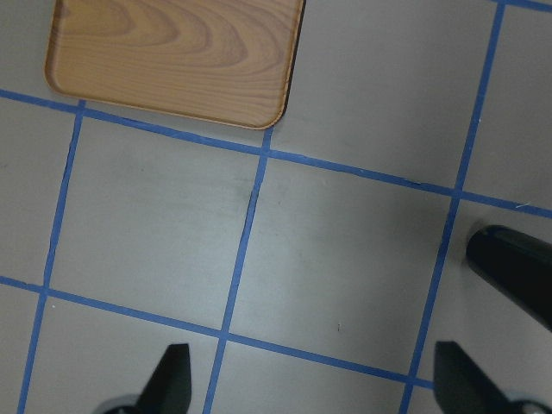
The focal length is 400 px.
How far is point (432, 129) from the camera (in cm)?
48.8
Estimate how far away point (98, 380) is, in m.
0.521
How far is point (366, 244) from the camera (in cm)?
49.7
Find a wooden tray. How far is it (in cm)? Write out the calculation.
Pixel: (203, 59)
Endpoints: (46, 64), (291, 64)
Apparent size = 291 - 46 = 245 px
Real size ≈ 31.4 cm
Distance = focal length × real size / apparent size = 400 × 31.4 / 245 = 51.3 cm
